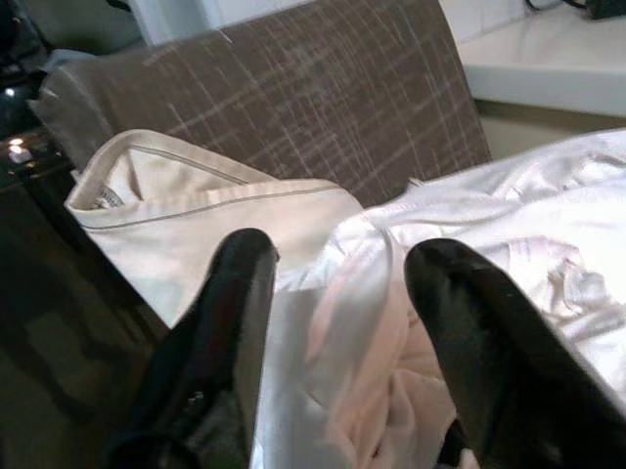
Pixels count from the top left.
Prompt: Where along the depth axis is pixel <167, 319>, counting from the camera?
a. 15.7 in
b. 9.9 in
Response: b

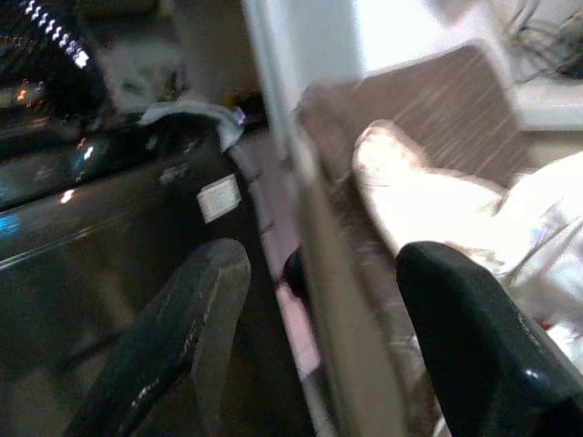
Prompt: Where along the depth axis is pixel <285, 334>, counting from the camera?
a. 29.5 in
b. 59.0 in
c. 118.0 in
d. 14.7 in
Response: a

